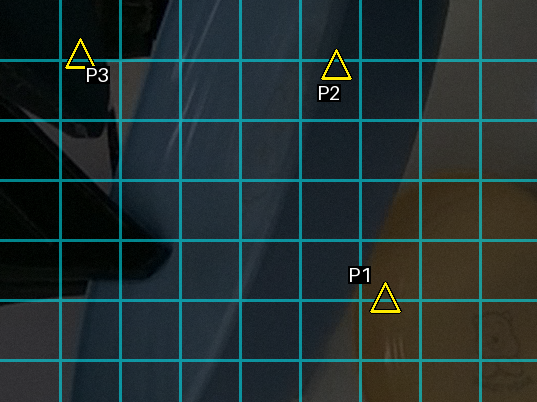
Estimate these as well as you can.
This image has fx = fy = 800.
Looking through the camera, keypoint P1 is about 495mm away.
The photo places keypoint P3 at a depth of 132mm.
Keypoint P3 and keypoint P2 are 50mm apart.
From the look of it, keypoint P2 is 102mm from the camera.
